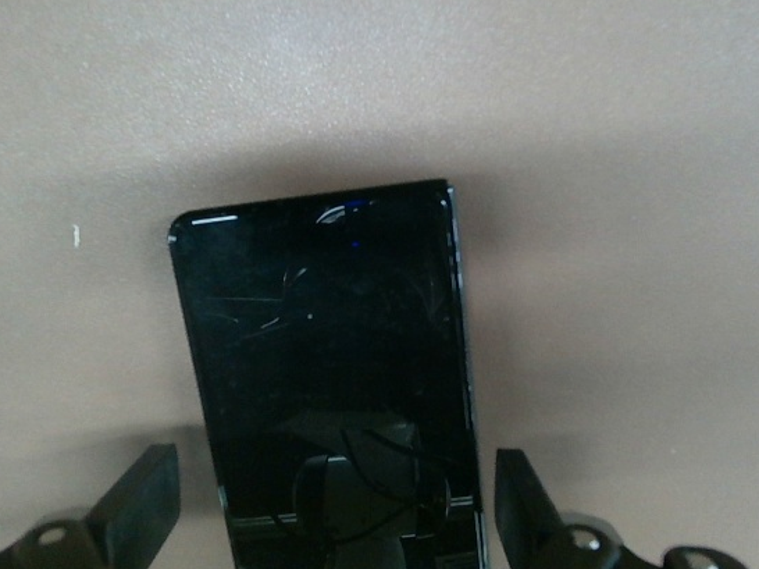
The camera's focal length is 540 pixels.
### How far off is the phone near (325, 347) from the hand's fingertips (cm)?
I'd put it at 5.4 cm.

